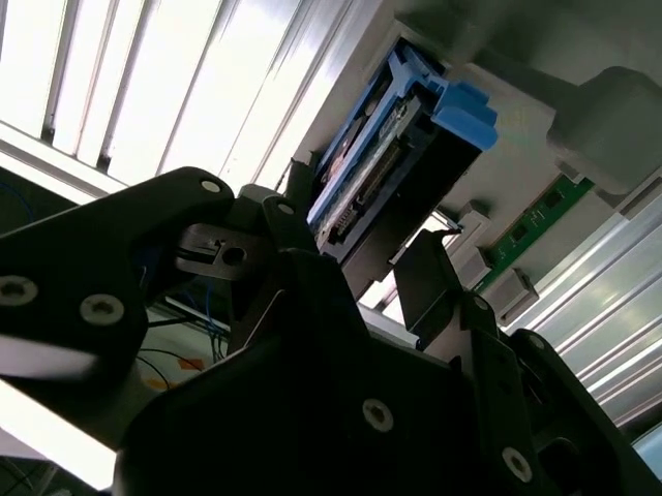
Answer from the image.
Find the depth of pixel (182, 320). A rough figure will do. about 118 centimeters
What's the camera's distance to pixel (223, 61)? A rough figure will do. about 25 centimeters
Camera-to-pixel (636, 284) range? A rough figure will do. about 31 centimeters
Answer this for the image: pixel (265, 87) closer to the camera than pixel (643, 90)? no
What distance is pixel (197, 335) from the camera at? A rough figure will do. about 130 centimeters
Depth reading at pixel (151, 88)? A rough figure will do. about 26 centimeters
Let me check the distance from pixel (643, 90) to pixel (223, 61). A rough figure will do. about 21 centimeters
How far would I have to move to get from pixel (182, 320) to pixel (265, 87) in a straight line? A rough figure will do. about 106 centimeters
